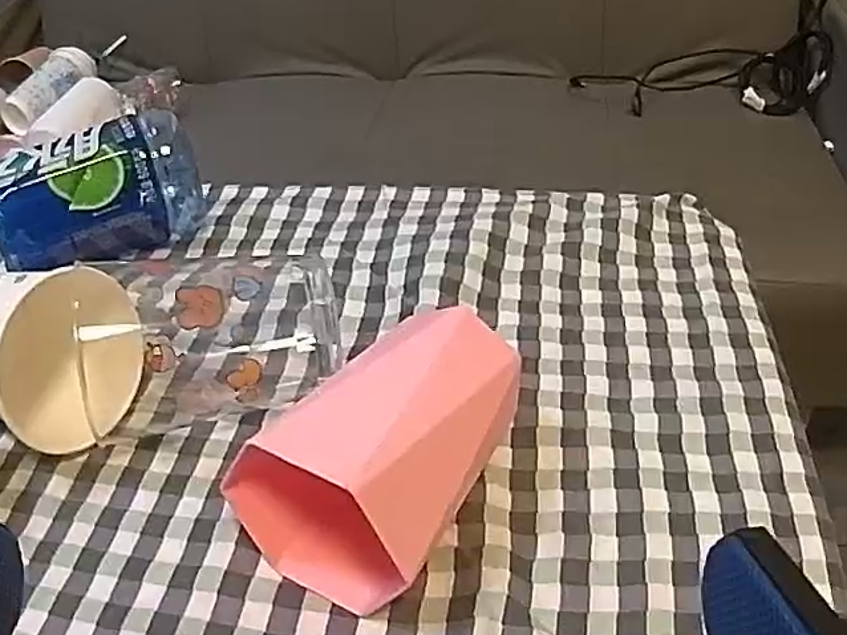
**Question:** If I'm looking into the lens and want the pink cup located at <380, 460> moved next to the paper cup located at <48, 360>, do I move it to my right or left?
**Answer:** right

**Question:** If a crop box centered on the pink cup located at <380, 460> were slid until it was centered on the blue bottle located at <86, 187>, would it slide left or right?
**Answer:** left

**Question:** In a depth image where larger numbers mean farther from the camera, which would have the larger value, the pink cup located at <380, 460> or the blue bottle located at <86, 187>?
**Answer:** the blue bottle

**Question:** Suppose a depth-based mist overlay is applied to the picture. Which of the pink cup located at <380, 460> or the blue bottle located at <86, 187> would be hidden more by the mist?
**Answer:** the blue bottle

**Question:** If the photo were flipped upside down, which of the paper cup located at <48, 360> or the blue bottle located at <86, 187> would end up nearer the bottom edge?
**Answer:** the blue bottle

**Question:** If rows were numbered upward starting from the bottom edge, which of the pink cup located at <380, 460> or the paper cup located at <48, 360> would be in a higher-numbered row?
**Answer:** the paper cup

